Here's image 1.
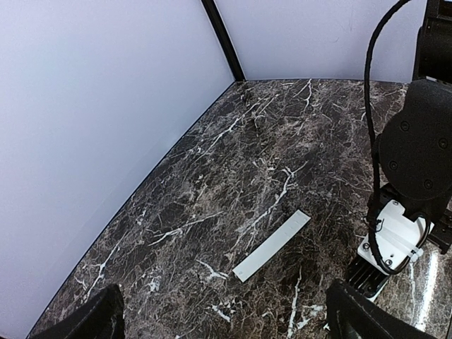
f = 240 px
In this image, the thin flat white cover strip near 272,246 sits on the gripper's right.
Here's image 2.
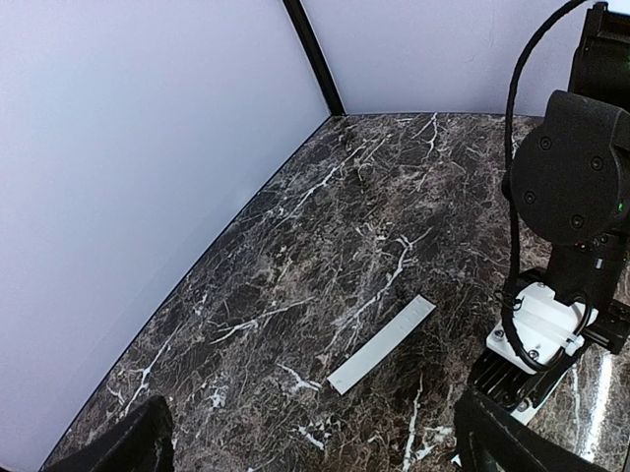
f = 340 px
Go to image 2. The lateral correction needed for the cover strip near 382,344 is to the right.
